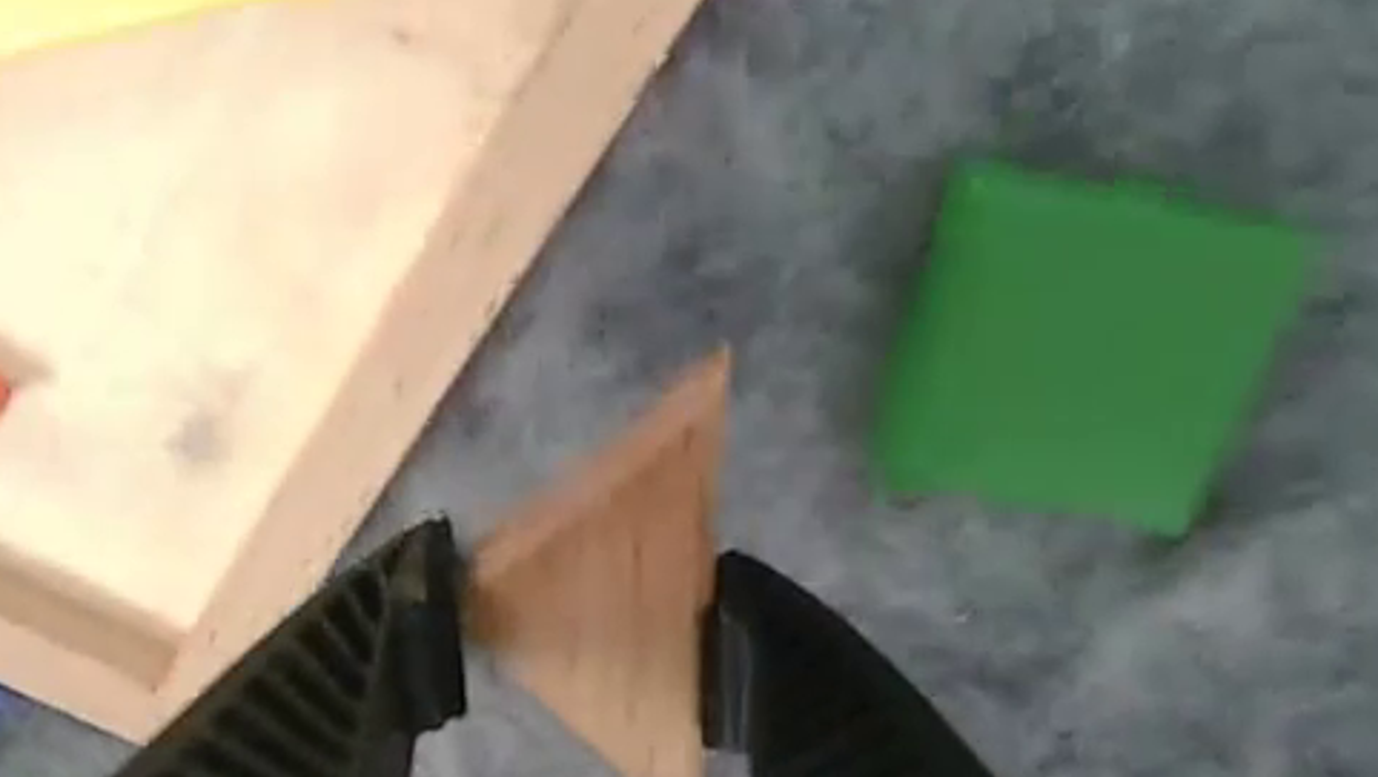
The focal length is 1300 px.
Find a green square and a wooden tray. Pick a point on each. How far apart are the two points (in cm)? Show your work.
Green square: pixel (1090, 331), depth: about 13.2 cm
Wooden tray: pixel (230, 362), depth: about 14.7 cm
Offset across the image: about 9.1 cm
Depth offset = 14.7 - 13.2 = 1.5 cm
Distance = sqrt(offset across the image^2 + depth offset^2) = sqrt(9.1^2 + 1.5^2) = 9.2 cm
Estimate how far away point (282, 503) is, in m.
0.153
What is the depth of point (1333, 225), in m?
0.136
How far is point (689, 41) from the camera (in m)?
0.130
